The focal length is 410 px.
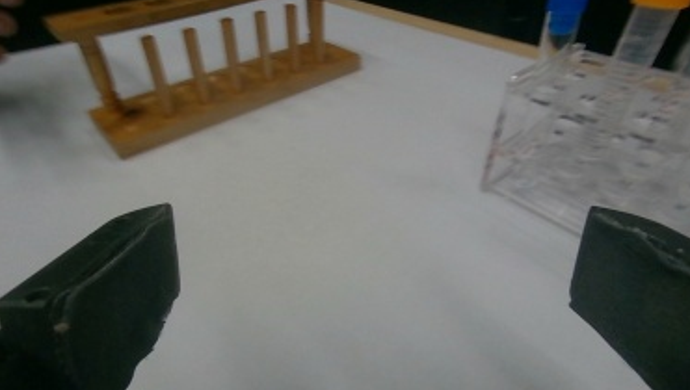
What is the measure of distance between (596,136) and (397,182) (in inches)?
4.34

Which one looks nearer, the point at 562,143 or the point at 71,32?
the point at 562,143

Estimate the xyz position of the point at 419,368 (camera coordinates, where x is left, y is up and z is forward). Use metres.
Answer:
(-0.030, -0.071, 0.164)

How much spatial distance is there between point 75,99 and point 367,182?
283 millimetres

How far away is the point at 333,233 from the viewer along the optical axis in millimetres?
224

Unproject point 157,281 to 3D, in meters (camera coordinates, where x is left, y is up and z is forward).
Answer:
(0.036, -0.017, 0.076)

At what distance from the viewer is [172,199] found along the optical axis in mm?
245

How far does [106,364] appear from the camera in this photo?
0.206 ft

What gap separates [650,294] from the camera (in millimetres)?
71

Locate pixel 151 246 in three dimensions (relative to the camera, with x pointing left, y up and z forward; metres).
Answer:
(0.036, -0.010, 0.074)

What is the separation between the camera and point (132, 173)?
266mm

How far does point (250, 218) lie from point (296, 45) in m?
0.193

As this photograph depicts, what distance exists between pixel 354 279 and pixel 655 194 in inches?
5.90

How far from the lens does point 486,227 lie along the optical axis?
0.753ft

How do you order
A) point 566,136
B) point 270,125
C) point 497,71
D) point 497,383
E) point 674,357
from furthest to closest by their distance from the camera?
point 497,71, point 270,125, point 566,136, point 497,383, point 674,357

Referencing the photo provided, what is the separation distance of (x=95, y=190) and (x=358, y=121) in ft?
0.628

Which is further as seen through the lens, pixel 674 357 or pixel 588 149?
pixel 588 149

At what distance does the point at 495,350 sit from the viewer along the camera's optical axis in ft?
0.562

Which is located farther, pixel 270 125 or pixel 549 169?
pixel 270 125

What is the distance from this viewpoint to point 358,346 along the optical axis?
171mm

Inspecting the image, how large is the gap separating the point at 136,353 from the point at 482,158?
258 mm

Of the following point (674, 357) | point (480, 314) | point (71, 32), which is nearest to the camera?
point (674, 357)

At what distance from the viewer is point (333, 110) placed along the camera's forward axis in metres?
0.337
